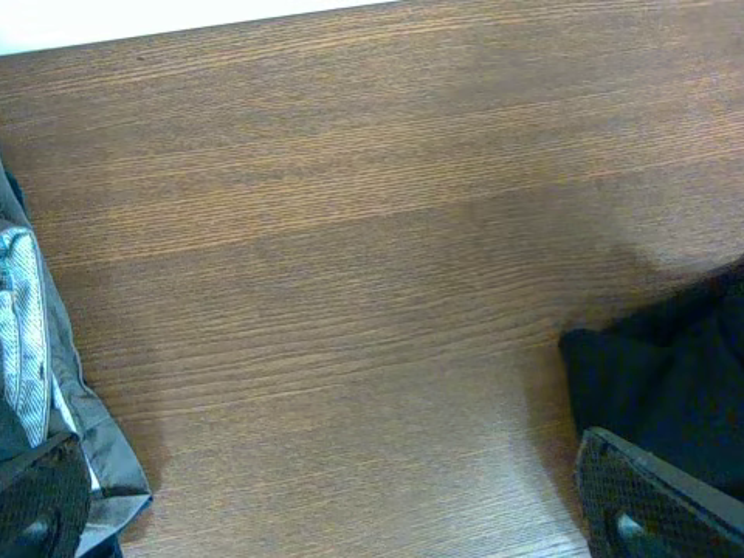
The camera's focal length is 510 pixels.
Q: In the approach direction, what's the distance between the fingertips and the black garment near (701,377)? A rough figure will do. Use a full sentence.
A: The forward offset of the black garment near (701,377) from the gripper's fingertips along the tool axis is 7 in.
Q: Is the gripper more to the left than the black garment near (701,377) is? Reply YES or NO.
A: YES.
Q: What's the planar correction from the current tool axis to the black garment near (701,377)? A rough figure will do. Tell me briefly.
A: Go 9 in to the right and 5 in down.
